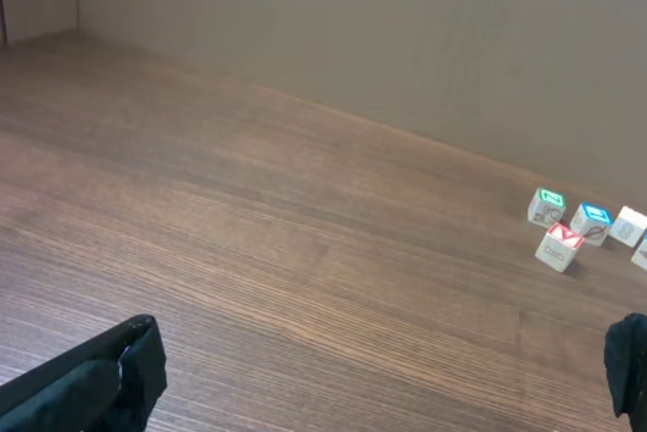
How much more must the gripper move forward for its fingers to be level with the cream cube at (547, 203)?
36.1 cm.
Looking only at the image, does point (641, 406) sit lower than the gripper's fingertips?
Yes.
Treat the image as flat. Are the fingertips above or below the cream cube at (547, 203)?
Below.
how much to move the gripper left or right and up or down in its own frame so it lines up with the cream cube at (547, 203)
16.2 cm right, 17.4 cm down.
